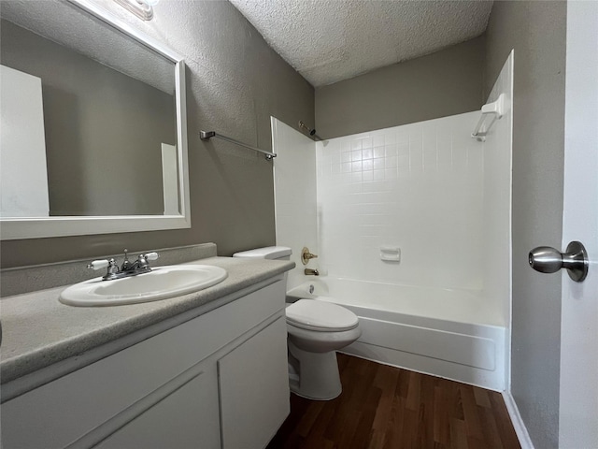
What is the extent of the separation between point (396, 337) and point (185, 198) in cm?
162

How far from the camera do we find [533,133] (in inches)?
38.9

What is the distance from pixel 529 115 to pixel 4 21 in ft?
6.38

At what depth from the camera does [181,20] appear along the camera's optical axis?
125 cm

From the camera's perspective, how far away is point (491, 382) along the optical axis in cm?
141

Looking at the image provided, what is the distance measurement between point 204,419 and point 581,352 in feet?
3.00

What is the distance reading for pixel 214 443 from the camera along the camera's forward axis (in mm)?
753

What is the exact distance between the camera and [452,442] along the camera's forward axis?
1.10 metres

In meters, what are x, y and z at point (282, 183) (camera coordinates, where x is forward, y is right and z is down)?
(2.07, -0.14, -0.35)

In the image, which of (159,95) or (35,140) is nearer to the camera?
(35,140)

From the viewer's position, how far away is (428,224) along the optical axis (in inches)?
84.5

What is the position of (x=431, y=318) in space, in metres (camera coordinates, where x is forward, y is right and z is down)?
(1.55, 0.86, 0.61)

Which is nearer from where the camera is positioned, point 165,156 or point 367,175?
point 165,156

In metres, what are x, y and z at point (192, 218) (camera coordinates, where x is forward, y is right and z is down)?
(1.31, -0.58, -0.03)

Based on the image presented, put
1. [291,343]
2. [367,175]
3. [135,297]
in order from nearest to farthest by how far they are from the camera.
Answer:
[135,297] → [291,343] → [367,175]

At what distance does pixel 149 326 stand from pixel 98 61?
1.10 m

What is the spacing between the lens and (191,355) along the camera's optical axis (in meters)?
0.68

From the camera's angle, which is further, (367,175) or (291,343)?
(367,175)

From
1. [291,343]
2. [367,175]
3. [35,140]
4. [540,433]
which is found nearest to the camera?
[35,140]

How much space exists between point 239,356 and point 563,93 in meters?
1.39

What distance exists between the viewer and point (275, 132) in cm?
197

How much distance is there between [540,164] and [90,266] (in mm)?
1729

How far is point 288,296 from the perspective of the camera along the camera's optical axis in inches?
74.1
